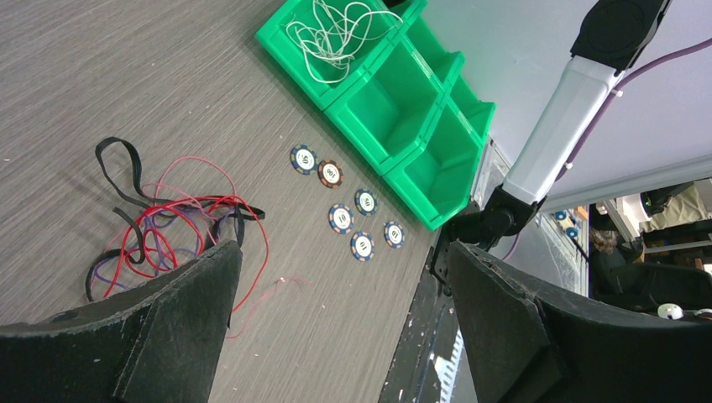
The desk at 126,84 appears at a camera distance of 34.7 centimetres.
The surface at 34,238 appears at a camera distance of 27.5 centimetres.
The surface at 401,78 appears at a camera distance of 58.4 centimetres.
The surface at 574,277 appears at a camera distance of 94.3 centimetres.
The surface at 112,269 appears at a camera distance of 30.1 centimetres.
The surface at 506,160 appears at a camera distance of 85.1 centimetres.
